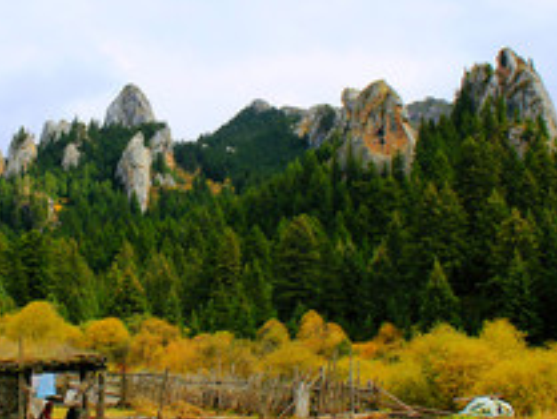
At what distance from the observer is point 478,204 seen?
81.7m

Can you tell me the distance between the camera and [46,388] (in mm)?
23085

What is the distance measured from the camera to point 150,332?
63559 mm

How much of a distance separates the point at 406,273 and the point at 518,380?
121 feet

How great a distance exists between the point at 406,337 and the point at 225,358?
18.8 m

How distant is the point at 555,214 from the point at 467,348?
3258 cm

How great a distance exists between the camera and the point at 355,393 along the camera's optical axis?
3399 cm

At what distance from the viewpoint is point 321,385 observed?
32.9 m

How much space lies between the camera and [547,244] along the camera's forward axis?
220 feet

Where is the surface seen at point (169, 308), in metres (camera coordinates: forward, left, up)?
(77.67, 11.08, -9.82)

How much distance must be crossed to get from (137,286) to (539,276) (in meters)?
36.1

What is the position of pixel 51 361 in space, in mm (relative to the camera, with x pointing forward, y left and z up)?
(22304, 6645, -4459)

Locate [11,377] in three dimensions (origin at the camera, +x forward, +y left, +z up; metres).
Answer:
(21.60, 7.62, -4.82)

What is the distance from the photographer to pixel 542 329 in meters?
62.3

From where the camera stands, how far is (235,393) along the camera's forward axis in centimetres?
3319

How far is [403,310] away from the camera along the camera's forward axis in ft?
229
